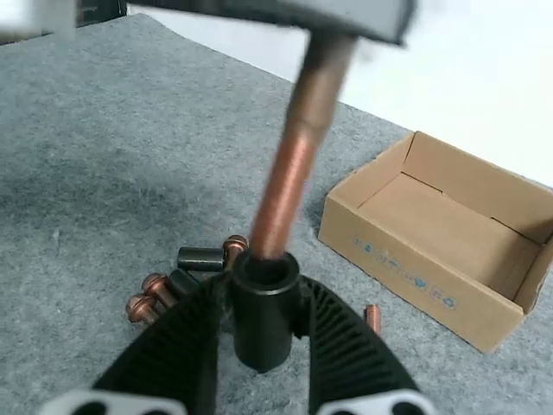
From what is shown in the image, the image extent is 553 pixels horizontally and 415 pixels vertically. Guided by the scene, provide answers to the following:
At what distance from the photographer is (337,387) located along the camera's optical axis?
0.271 ft

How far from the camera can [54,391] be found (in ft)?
0.742

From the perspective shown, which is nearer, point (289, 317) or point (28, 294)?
point (289, 317)

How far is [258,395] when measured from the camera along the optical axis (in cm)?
23.6

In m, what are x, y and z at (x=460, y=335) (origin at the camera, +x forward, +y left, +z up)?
(0.274, -0.122, -0.090)

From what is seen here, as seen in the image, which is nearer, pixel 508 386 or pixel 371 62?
pixel 508 386

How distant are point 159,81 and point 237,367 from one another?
41.1 cm

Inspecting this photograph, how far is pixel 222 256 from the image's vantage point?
11.65 inches

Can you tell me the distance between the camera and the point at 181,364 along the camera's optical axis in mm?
85

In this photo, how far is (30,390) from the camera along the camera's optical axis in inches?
8.85

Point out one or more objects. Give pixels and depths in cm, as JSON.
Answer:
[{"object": "open box", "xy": [406, 272], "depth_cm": 28.1}, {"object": "black sleeve", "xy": [264, 307], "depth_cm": 10.7}]

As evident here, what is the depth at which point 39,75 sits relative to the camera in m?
0.504

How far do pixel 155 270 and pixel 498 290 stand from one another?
10.57 inches

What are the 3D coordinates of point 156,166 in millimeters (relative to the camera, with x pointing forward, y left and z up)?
(389, 129, 41)

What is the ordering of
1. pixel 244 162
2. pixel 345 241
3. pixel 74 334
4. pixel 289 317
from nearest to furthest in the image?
1. pixel 289 317
2. pixel 74 334
3. pixel 345 241
4. pixel 244 162

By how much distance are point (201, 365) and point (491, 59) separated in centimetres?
44.3

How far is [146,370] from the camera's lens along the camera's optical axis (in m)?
0.082

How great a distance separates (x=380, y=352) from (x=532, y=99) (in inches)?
16.57
